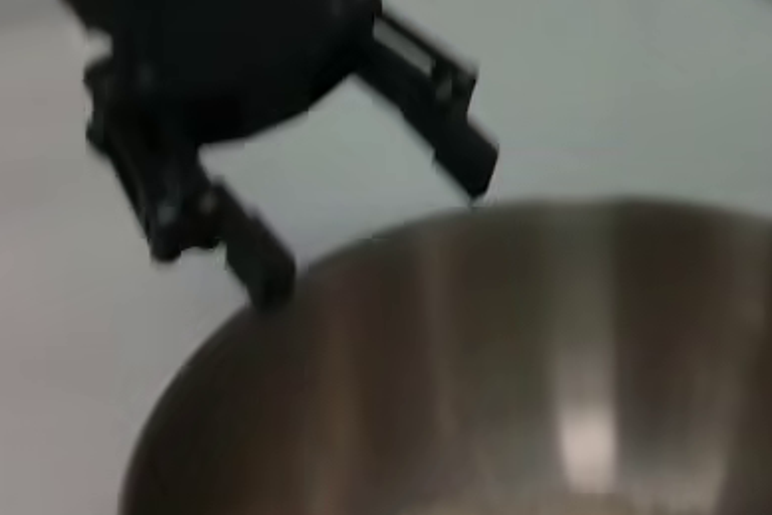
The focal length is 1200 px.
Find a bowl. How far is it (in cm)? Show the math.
Location: (735, 368)
Endpoints: (615, 203), (615, 494)
Span in the image = 494 - 203 = 291 px
Physical span ≈ 9.0 cm
Distance = focal length × physical span / span in the image = 1200 × 9.0 / 291 = 37.1 cm
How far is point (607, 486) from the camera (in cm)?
37.7
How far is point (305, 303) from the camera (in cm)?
34.9
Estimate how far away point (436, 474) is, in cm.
37.2
